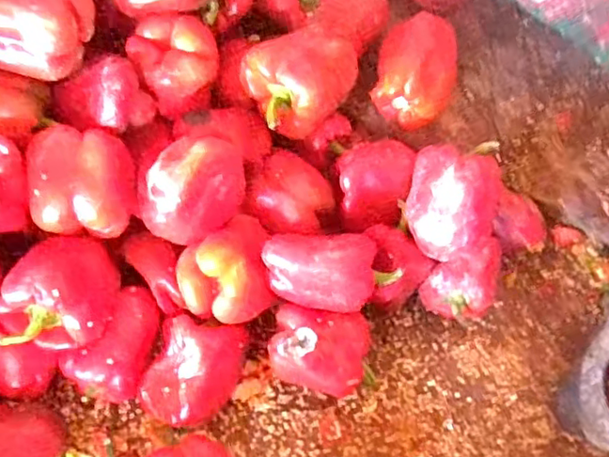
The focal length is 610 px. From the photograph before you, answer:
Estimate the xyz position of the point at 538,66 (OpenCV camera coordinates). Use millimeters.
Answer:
(303, -210, 789)

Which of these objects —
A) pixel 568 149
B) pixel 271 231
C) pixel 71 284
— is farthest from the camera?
pixel 568 149

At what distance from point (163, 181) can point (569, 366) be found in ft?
1.577

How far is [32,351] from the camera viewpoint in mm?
610

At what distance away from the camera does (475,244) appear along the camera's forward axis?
597 millimetres

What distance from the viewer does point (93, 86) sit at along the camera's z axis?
1.977 feet

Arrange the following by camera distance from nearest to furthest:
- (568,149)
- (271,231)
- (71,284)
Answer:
(71,284)
(271,231)
(568,149)

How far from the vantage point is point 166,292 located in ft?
2.033

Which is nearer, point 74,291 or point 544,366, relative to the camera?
point 74,291

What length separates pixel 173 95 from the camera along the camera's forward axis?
62.8 cm

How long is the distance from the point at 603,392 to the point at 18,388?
0.578 metres

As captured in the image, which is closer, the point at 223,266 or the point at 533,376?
the point at 223,266

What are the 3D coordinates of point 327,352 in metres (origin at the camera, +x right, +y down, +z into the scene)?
(0.022, 0.120, 0.594)

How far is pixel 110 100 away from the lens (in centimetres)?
58.0

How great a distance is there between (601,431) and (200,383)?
15.21 inches

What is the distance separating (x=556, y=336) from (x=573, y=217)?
138 mm

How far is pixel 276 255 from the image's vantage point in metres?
0.583

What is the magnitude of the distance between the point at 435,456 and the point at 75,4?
57.3 centimetres

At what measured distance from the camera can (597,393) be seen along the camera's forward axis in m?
0.598

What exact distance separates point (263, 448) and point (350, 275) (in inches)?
8.28

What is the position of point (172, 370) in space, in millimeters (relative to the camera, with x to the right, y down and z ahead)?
(-128, 137, 593)

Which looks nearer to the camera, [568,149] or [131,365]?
[131,365]

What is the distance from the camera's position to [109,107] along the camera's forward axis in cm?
58.2
